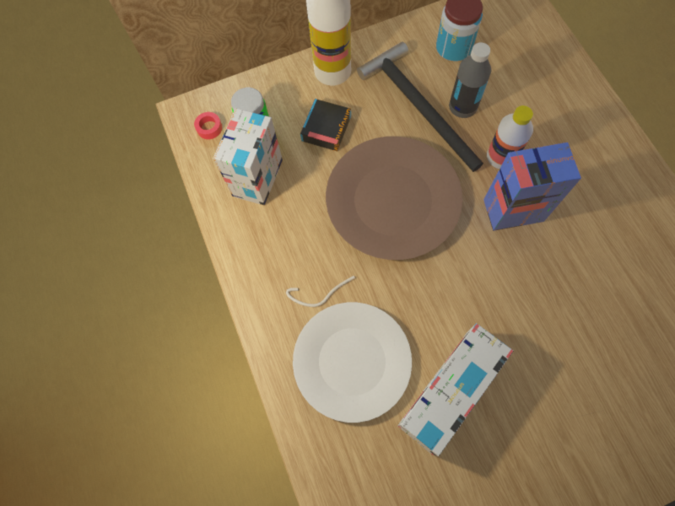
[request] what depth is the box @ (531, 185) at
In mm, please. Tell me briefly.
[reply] Roughly 800 millimetres.
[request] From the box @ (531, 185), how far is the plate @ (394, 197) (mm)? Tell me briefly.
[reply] It's about 262 millimetres.
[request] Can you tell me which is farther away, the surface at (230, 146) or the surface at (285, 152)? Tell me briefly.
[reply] The surface at (285, 152).
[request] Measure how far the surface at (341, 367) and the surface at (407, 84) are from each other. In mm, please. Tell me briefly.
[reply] Close to 559 millimetres.
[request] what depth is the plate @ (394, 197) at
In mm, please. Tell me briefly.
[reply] The depth is 984 millimetres.
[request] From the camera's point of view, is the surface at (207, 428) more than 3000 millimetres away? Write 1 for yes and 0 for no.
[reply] 0
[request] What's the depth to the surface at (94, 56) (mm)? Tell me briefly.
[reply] It's about 1965 millimetres away.
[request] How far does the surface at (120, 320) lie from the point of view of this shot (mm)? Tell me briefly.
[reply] I'd say 1626 millimetres.
